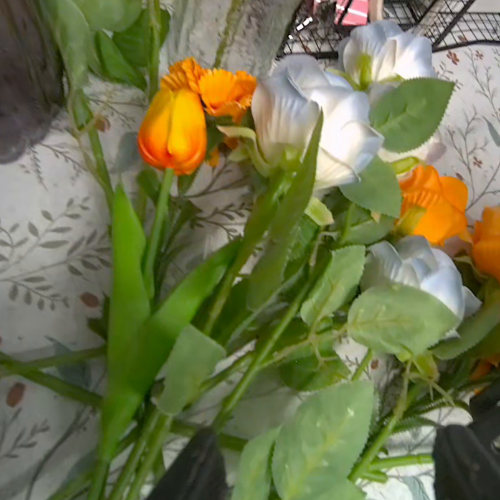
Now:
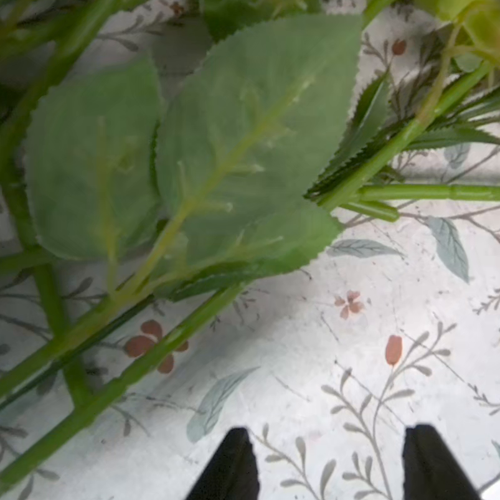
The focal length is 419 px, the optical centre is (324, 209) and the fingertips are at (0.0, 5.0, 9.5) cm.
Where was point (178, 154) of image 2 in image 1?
[285, 460]
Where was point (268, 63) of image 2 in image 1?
[331, 407]
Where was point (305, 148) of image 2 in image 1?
[348, 449]
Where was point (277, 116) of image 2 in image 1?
[336, 434]
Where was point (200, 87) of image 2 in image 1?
[297, 420]
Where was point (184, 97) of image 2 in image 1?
[288, 426]
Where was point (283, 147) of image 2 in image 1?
[338, 450]
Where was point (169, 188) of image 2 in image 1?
[280, 482]
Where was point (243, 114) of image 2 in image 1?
[319, 434]
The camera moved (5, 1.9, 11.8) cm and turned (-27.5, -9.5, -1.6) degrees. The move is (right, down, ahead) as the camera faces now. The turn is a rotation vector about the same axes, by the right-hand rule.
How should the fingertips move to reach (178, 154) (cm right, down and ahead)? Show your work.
Match in image 1: (285, 460)
Lens distortion: small
Corrected for the turn = (285, 460) rotated by (27.5, 9.5, 1.6) degrees = (353, 233)
Disparity in x = 353 - 178 = 175 px
Pixels from centre = 353 - 324 = 29 px
Depth = (focal length · move right - pixels from centre · move ahead) / disparity = (419 · 5 - 29 · 11.8) / 175 = (2095 - 342.2) / 175 = 1752.8 / 175 = 10.0 cm
Right of the camera = (x - centre x) · depth / focal length = (178 - 324) · 10.0 / 419 = -3.5 cm
Down from the camera = (y - centre y) · depth / focal length = (154 - 209) · 10.0 / 419 = -1.3 cm
Offset = (right, down, depth) - fingertips = (-3.5, -1.3, 10.0) - (0.0, 5.0, 9.5) = (-3.5, -6.3, 0.5) cm
Between the fingers? no
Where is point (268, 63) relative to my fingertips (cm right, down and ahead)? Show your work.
Match in image 1: (331, 407)
Lens distortion: small, but non-square pixels can throw off triangulation
Depth ≈ 9.4 cm
Right of the camera ≈ -1.3 cm
Down from the camera ≈ -3.1 cm
Offset = (right, down, depth) - fingertips = (-1.3, -3.1, 9.4) - (0.0, 5.0, 9.5) = (-1.3, -8.1, -0.1) cm
Between the fingers? no
